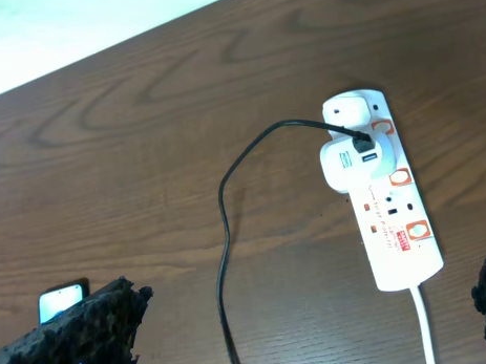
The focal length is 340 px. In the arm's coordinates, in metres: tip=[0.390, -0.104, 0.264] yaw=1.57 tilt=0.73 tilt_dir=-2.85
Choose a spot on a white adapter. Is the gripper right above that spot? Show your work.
White adapter: pixel (365, 168)
Going straight down, the gripper lands at: (361, 274)
Gap right in the image ≈ 0.012 m
Gap up in the image ≈ 0.097 m
Image right, in the arm's axes = (cos(yaw), sin(yaw)) = (cos(1.57), sin(1.57)) = (0.001, 1.000)
Image up, in the arm's axes = (-sin(yaw), cos(yaw)) = (-1.000, 0.001)
Move = gap right · image right + gap up · image up = 0.012 · (0.001, 1.000) + 0.097 · (-1.000, 0.001) = (-0.097, 0.012) m
New position = tip + move = (0.390, -0.104) + (-0.097, 0.012) = (0.293, -0.092) m
Distance to move = √((-0.097)² + 0.012²) = 0.098 m
Lined up (within 0.02 m)? 0.098 ≥ 0.02, so no
